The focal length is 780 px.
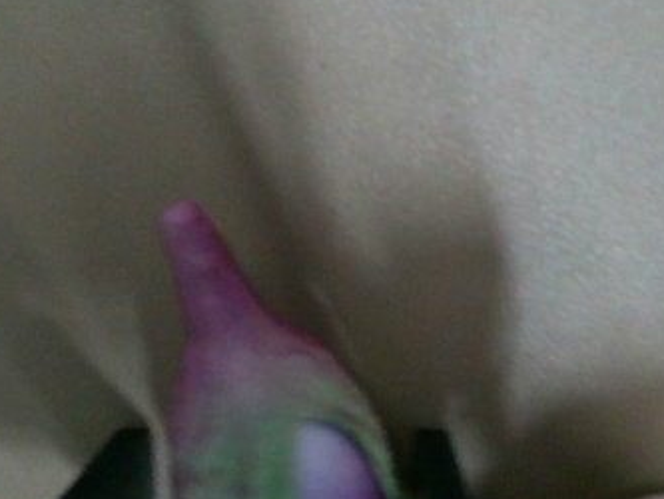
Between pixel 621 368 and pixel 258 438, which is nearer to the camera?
pixel 258 438

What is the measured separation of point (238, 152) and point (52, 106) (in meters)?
0.03

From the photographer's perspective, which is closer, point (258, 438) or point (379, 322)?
point (258, 438)

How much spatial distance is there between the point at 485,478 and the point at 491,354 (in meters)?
0.03

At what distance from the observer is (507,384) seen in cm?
14.5

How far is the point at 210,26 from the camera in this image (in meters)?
0.12

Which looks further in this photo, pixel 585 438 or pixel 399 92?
pixel 585 438

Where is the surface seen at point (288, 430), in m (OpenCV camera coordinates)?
(-0.007, 0.027, 0.118)

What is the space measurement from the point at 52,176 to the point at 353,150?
2.01 inches

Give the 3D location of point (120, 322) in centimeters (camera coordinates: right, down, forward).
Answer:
(-3.8, 1.3, 13.9)

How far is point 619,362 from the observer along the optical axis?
0.14m

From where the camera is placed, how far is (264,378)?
12.2 cm

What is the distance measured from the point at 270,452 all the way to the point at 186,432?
1.6cm

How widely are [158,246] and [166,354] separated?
0.02 metres

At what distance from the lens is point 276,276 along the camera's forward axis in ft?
0.45

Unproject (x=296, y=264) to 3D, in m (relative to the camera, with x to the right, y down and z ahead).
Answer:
(-0.006, 0.002, 0.136)

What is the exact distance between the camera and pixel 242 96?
12.6cm

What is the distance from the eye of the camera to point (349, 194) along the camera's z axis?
0.13 m

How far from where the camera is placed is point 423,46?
0.12m

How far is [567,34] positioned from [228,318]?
0.07 m

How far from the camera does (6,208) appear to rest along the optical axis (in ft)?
0.43
